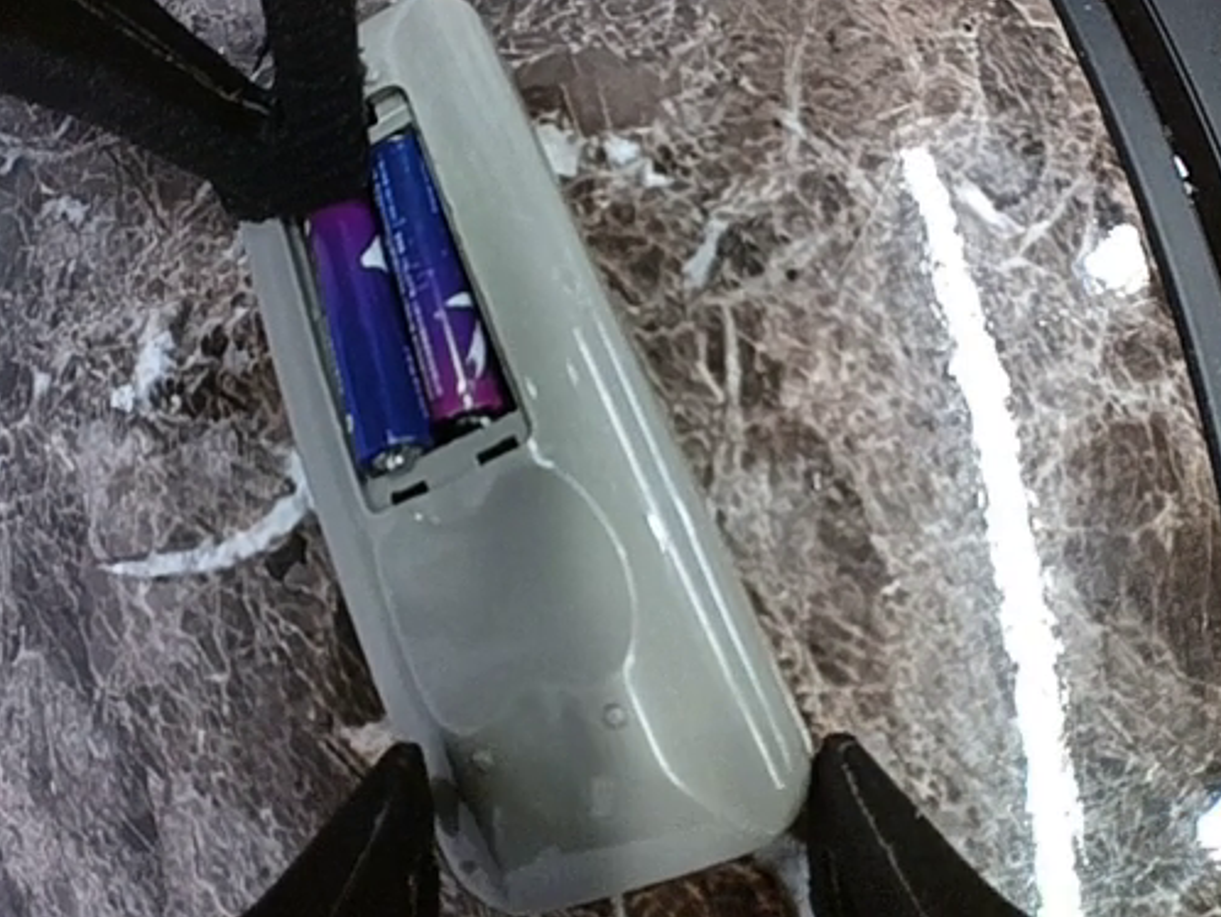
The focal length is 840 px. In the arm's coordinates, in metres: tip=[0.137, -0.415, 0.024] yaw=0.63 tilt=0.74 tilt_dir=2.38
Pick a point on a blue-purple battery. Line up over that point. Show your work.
Blue-purple battery: pixel (464, 391)
Going straight down, the gripper lands at: (625, 780)
Offset right in the picture ~ -0.016 m
Offset up in the picture ~ 0.048 m
Picture right, in the arm's axes = (cos(yaw), sin(yaw)) = (cos(0.63), sin(0.63)) = (0.808, 0.589)
Picture up, in the arm's axes = (-sin(yaw), cos(yaw)) = (-0.589, 0.808)
Move = offset right * picture right + offset up * picture up = -0.016 * (0.808, 0.589) + 0.048 * (-0.589, 0.808) = (-0.041, 0.029) m
Goal = tip + move = (0.137, -0.415) + (-0.041, 0.029) = (0.096, -0.386) m
Length of the move = sqrt((-0.041)**2 + 0.029**2) = 0.050 m
Already lined up (within 0.02 m)? 0.050 >= 0.02, so no
